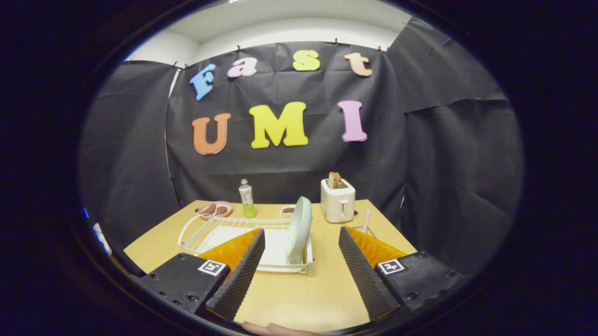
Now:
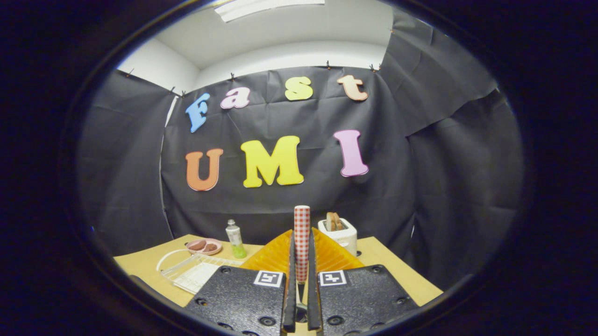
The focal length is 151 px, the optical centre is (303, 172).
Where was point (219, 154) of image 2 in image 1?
[227, 118]
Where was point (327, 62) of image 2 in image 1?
[335, 39]
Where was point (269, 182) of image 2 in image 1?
[276, 143]
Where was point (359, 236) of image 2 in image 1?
[356, 196]
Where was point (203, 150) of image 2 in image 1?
[211, 115]
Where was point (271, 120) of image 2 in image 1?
[278, 87]
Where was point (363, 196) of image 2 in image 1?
[361, 160]
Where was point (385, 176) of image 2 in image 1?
[382, 144]
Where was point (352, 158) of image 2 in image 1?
[353, 126]
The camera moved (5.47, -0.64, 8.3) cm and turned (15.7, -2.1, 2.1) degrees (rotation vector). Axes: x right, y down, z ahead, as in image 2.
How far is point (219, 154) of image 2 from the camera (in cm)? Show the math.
In image 1: (227, 118)
Lens distortion: too large to triangulate
Estimated depth ≈ 79.0 cm
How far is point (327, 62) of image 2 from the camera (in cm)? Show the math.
In image 1: (335, 39)
Lens distortion: too large to triangulate
Estimated depth ≈ 87.3 cm
